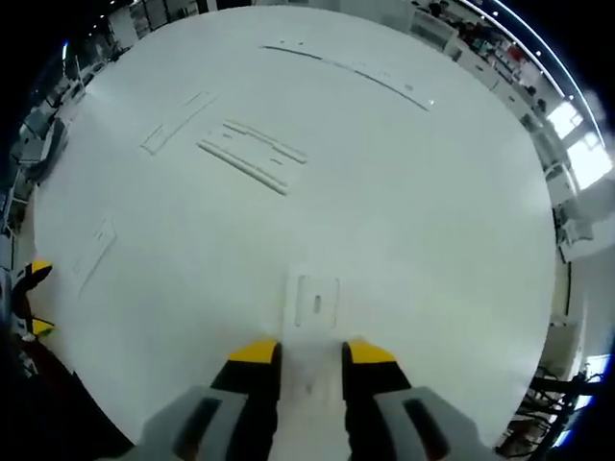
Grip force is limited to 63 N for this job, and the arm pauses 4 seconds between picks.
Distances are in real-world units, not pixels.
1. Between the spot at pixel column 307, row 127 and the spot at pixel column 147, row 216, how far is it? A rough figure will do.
Best guess: 171 mm.
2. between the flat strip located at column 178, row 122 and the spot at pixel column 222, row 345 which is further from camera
Looks like the flat strip located at column 178, row 122.
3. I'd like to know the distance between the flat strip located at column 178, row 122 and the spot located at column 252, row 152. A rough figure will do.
The distance is about 118 mm.
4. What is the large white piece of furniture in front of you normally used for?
Holding things to work on
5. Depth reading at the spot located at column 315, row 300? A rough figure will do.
About 136 mm from the camera.
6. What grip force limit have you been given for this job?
My grip force is limited to 63 N.
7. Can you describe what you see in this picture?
A wide-angle view looks down past a yellow-tipped gripper at a white table holding several thin, pale, flat pieces, with a cluttered room around it.
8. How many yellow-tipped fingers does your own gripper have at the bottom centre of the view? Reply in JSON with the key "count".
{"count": 2}
